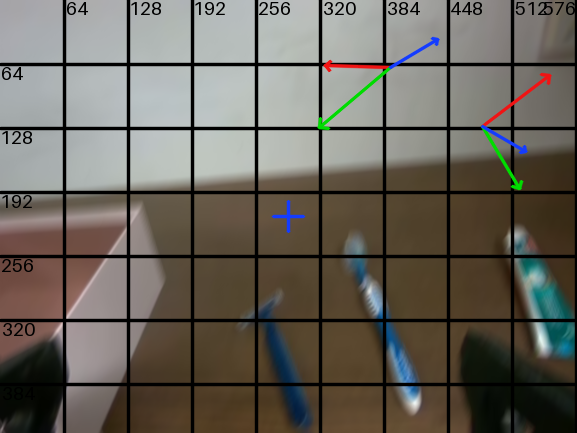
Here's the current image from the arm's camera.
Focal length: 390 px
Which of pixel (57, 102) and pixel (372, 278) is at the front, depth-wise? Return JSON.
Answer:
{"result": "pixel (372, 278)"}
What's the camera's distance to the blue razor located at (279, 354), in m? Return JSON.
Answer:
{"result_m": 0.304}
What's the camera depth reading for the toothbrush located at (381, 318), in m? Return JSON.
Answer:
{"result_m": 0.324}
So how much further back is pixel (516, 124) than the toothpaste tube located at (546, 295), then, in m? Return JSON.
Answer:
{"result_m": 0.278}
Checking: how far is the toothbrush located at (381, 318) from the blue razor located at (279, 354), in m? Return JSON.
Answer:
{"result_m": 0.088}
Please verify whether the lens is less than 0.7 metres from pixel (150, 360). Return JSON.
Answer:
{"result": true}
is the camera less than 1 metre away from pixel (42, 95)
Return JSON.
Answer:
{"result": true}
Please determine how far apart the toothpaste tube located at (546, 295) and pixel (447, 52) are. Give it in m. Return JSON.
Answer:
{"result_m": 0.365}
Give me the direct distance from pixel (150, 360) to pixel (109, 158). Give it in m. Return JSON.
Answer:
{"result_m": 0.415}
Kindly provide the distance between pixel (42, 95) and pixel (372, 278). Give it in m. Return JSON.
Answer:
{"result_m": 0.554}
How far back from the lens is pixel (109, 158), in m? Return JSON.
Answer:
{"result_m": 0.620}
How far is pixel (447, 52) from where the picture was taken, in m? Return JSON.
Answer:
{"result_m": 0.551}
